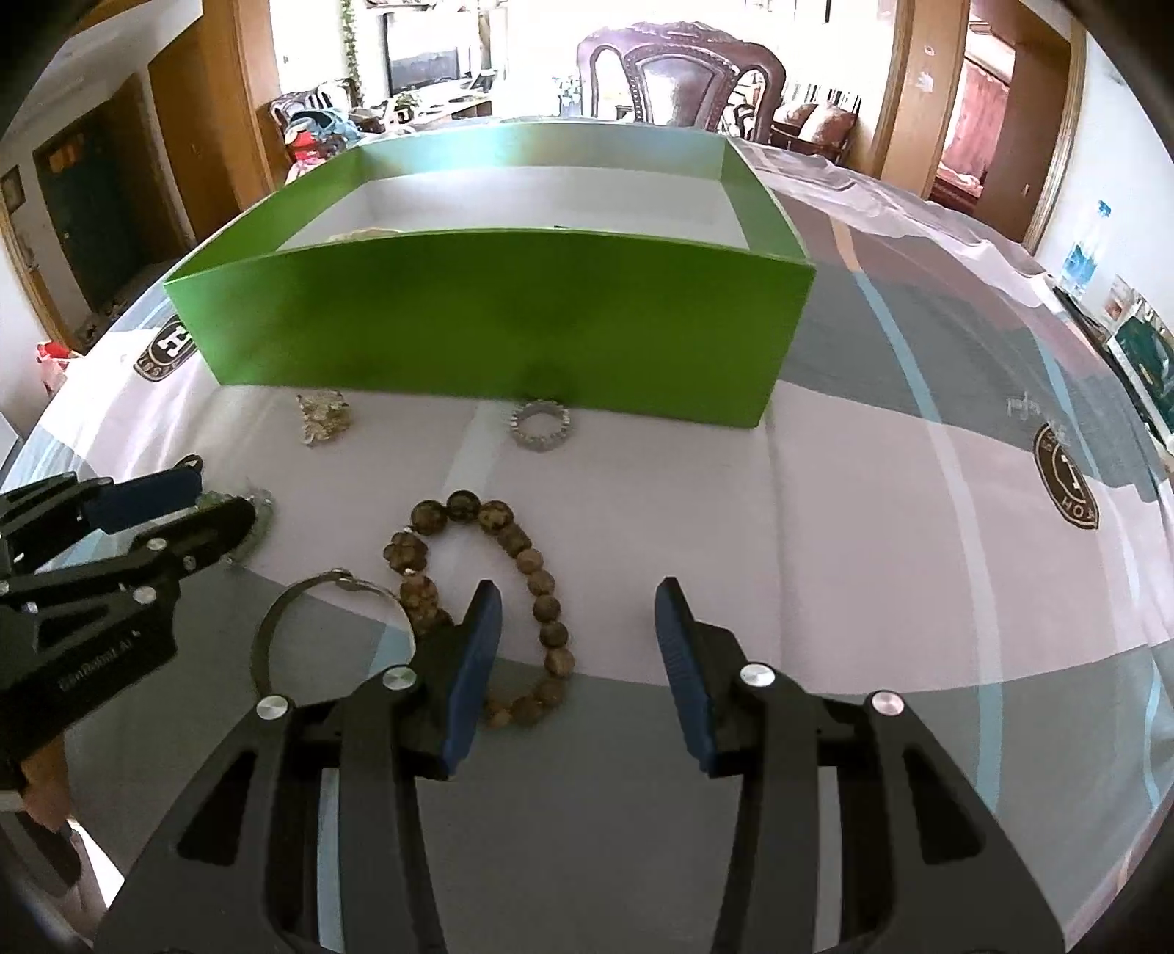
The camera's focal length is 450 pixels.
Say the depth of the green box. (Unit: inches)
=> 5.4 in
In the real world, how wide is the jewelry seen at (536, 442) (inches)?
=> 0.9 in
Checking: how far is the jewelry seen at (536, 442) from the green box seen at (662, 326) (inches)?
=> 2.4 in
